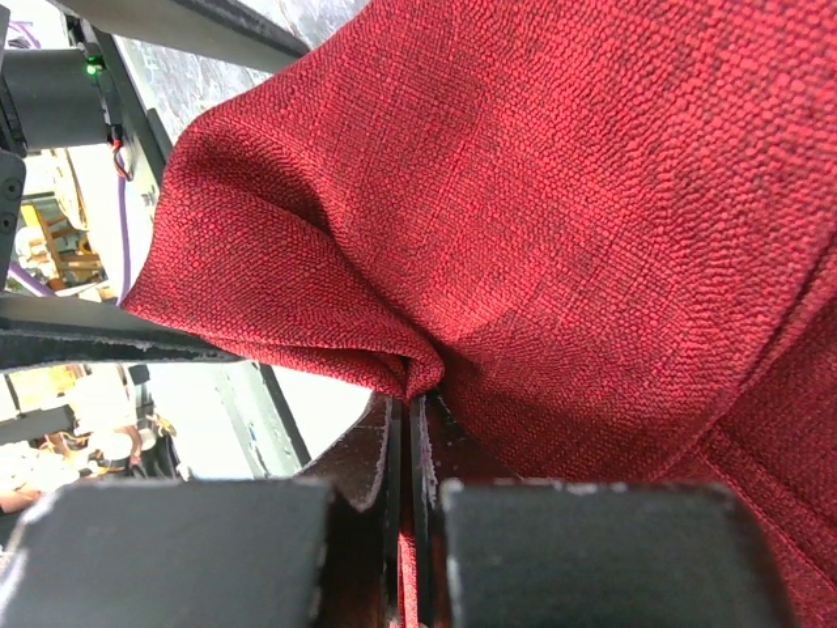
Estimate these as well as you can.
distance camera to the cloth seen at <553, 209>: 9.3 centimeters.
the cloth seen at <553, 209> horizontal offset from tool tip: 2.7 centimeters right.
